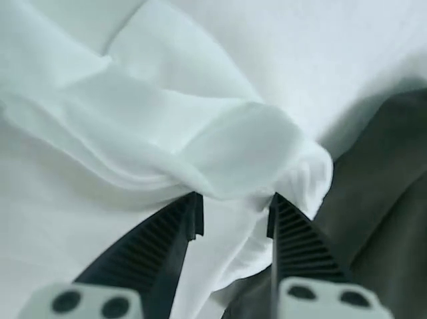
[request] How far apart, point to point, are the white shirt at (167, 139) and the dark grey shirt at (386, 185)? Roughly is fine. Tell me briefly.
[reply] 10 cm or so.
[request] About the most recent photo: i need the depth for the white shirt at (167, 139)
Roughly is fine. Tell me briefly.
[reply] Approximately 14 cm.
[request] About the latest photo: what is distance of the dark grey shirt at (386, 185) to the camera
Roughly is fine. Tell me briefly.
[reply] About 14 cm from the camera.
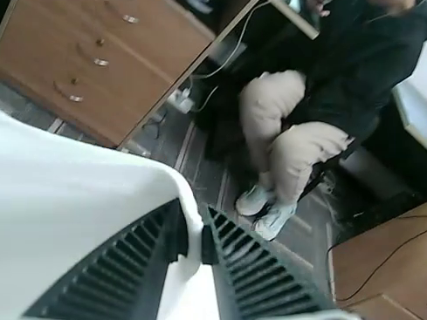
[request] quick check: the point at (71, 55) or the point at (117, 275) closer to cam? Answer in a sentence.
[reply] The closer one is the point at (117, 275).
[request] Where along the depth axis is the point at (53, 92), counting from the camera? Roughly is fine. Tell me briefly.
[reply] 138 cm, roughly.
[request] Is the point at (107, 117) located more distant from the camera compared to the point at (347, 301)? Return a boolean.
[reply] false
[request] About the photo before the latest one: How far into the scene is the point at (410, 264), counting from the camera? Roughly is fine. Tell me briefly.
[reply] Roughly 15 cm.
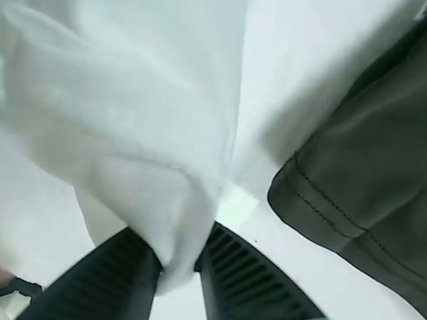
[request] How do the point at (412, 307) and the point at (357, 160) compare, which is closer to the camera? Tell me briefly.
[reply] Going with the point at (357, 160).
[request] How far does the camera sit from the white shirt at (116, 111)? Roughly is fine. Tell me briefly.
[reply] Maybe 13 cm.
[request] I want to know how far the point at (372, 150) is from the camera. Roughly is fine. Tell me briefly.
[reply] Somewhere near 15 cm.
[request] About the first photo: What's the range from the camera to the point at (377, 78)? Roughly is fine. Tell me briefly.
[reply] 14 cm from the camera.
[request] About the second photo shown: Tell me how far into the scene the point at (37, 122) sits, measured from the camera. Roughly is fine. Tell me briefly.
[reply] About 138 cm from the camera.
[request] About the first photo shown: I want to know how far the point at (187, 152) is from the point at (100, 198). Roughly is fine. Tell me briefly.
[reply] About 5 cm, straight-line.
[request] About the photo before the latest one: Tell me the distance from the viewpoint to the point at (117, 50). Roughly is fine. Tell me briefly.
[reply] Estimated at 124 cm.
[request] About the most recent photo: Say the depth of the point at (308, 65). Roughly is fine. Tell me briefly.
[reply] 15 cm.
